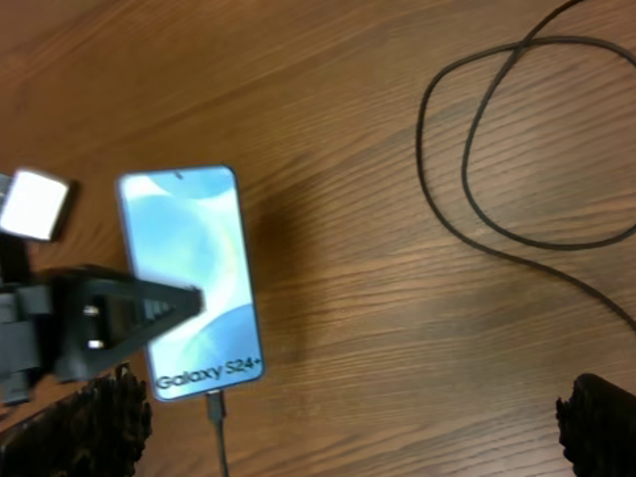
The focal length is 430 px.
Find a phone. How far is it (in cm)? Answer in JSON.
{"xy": [179, 204], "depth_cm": 29.1}
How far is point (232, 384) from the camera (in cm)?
30.4
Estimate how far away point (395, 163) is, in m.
0.413
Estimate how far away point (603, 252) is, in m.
0.365
